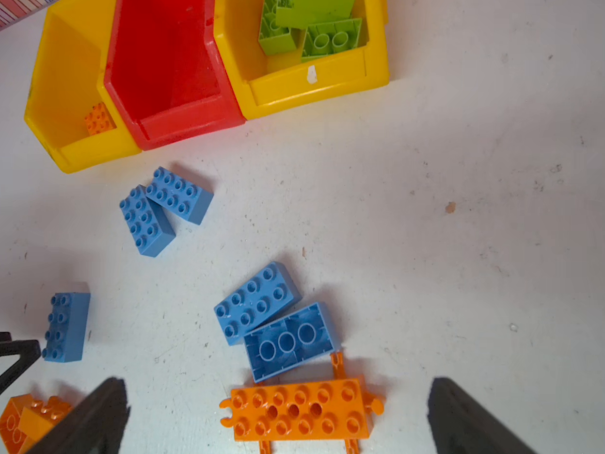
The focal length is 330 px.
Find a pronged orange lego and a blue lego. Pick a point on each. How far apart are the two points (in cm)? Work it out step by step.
Pronged orange lego: pixel (322, 410), depth ~ 21.3 cm
Blue lego: pixel (299, 337), depth ~ 22.7 cm
Gap in the image plane ~ 4.2 cm
Depth gap = 22.7 - 21.3 = 1.4 cm
Distance = sqrt(gap in the image plane**2 + depth gap**2) = sqrt(4.2**2 + 1.4**2) = 4.4 cm
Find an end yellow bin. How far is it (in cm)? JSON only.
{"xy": [67, 85], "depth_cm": 39.0}
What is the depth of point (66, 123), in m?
0.387
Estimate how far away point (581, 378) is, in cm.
18.2
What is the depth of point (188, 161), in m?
0.344
